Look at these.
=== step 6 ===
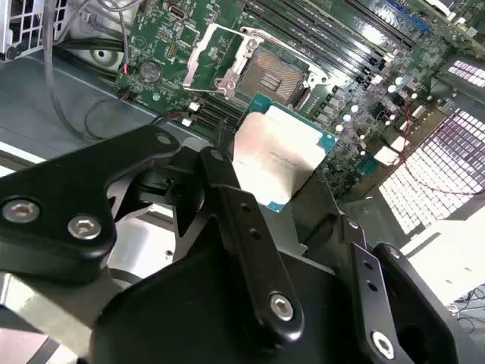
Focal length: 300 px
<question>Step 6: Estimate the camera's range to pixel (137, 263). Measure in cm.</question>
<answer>44.5 centimeters</answer>
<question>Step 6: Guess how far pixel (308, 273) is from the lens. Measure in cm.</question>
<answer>9.0 centimeters</answer>
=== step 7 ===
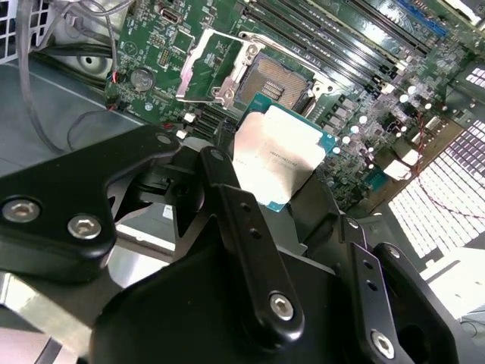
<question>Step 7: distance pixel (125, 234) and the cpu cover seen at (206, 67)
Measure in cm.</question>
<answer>16.7 centimeters</answer>
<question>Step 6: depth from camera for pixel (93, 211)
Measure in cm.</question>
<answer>6.8 centimeters</answer>
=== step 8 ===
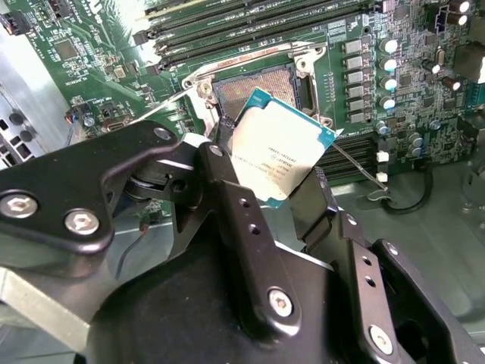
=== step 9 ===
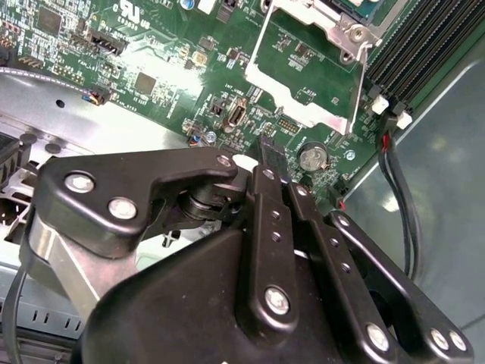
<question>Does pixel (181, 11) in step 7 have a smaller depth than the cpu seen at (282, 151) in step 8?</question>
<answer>Nope</answer>
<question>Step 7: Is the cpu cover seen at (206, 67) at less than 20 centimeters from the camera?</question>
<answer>Nope</answer>
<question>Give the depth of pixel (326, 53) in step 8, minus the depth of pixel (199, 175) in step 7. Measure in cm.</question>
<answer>9.7 centimeters</answer>
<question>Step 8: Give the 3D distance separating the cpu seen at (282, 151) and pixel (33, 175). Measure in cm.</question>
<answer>10.3 centimeters</answer>
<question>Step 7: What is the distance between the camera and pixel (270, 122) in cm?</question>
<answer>13.8 centimeters</answer>
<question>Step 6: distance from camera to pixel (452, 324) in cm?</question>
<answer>8.7 centimeters</answer>
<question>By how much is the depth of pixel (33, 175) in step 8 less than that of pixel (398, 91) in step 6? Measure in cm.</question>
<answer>24.7 centimeters</answer>
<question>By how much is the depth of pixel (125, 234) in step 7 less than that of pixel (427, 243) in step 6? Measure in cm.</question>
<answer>6.0 centimeters</answer>
